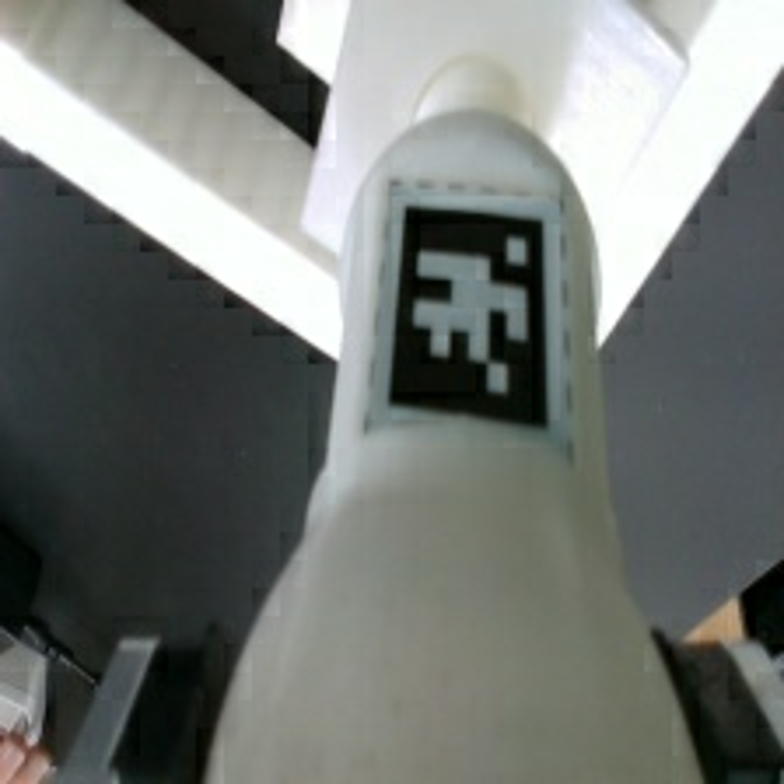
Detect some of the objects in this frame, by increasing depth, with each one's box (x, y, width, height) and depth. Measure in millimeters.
white plastic frame: [280, 0, 504, 340]; 128 mm
white plastic frame: [0, 0, 343, 357]; 158 mm

